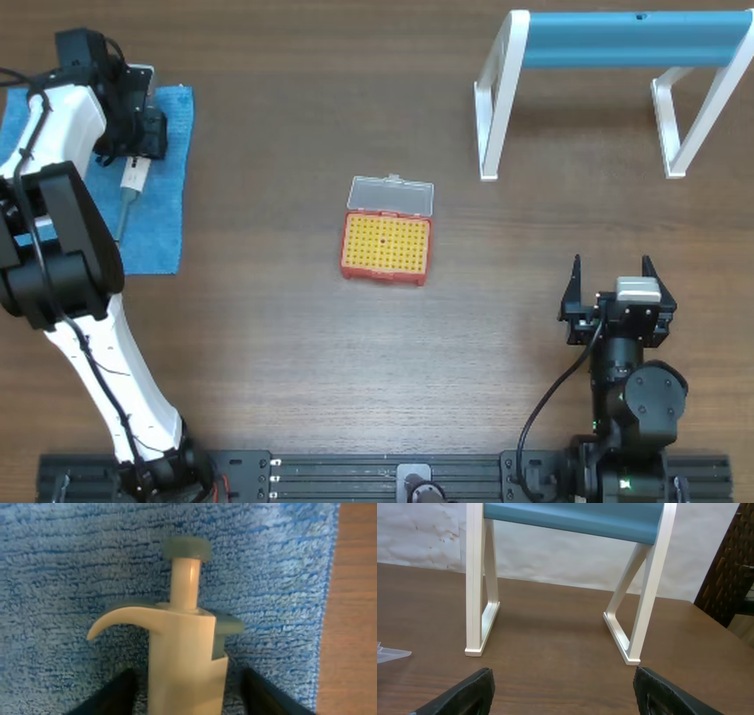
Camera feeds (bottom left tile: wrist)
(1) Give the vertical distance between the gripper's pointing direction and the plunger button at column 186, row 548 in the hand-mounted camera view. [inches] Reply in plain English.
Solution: The up/down offset of the plunger button at column 186, row 548 from the tool axis, in the gripper's frame, is 2.5 inches up.
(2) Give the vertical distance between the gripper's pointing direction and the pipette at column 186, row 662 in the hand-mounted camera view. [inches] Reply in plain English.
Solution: Relative to where the jaws point in the wrist view, the pipette at column 186, row 662 is 1.1 inches up.
